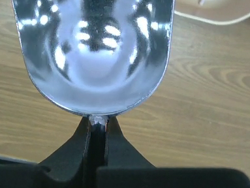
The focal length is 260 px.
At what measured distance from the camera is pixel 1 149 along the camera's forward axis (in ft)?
1.083

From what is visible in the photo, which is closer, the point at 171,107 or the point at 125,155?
the point at 125,155

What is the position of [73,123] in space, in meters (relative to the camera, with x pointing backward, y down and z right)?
(-0.313, 0.036, -0.063)

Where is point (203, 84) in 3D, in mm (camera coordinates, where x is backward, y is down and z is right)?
(-295, -11, 89)

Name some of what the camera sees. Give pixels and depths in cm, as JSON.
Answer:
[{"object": "metal scoop", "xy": [91, 14], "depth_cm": 9.4}]

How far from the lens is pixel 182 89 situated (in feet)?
0.973

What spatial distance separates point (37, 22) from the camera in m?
0.093

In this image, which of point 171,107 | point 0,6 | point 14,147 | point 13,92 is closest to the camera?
point 0,6

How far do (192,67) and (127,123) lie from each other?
0.335 feet

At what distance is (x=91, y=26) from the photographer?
3.76 inches

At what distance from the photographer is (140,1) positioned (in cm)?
9.3

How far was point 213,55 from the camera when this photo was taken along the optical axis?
276 millimetres

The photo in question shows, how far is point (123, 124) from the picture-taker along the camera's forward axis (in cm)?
31.9

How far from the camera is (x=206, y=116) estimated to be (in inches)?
12.60

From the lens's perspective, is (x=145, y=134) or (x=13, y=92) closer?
(x=13, y=92)

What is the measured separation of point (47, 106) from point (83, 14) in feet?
0.731

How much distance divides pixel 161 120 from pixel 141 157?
0.779 ft

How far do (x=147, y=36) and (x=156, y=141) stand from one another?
0.255m
